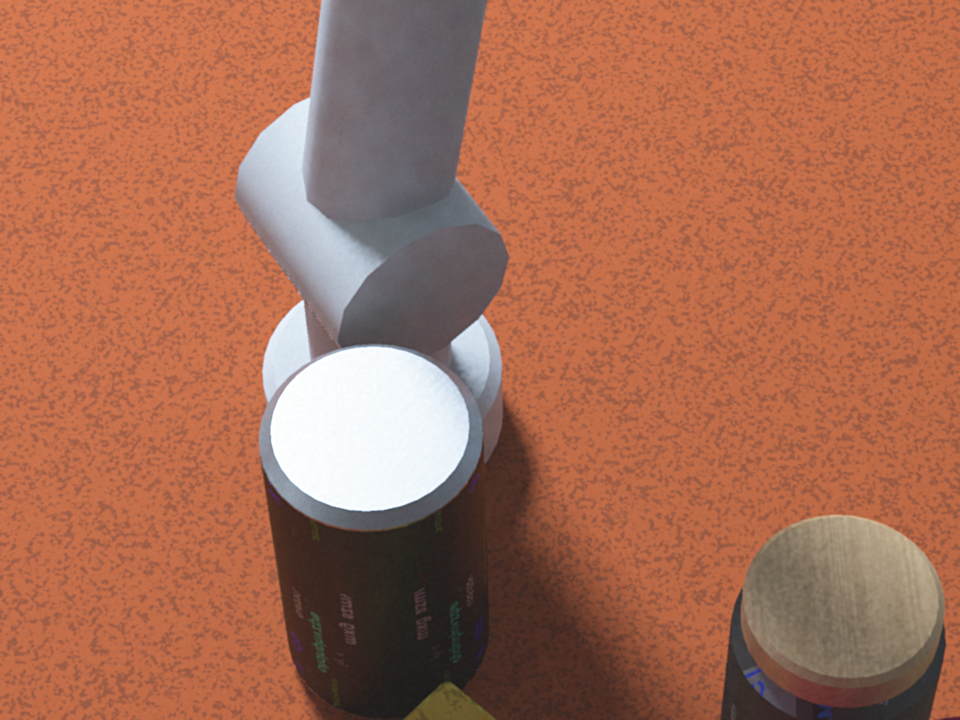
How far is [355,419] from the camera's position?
2.650ft

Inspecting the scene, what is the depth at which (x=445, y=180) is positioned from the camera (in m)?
0.83

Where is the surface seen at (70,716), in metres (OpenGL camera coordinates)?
(-0.132, -0.115, -0.890)

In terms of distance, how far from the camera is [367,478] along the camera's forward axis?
2.610 feet

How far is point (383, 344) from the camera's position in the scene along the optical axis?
0.86m

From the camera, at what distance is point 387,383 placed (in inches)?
32.09

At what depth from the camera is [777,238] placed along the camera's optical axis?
3.279 feet

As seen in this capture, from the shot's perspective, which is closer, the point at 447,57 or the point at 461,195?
the point at 447,57

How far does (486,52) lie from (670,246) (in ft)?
0.38

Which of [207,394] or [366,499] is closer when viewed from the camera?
[366,499]

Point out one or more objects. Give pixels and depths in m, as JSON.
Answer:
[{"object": "can", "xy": [378, 527], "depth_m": 0.790}]

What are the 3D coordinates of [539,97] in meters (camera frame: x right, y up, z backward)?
(0.023, 0.099, -1.041)

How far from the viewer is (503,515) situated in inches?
36.68

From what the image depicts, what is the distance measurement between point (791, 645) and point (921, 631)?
0.04 metres

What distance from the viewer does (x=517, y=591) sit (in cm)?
91.4

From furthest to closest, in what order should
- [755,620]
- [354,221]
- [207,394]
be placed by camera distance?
[207,394] → [354,221] → [755,620]

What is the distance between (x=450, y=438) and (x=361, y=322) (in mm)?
59

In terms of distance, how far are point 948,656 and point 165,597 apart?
0.849 ft
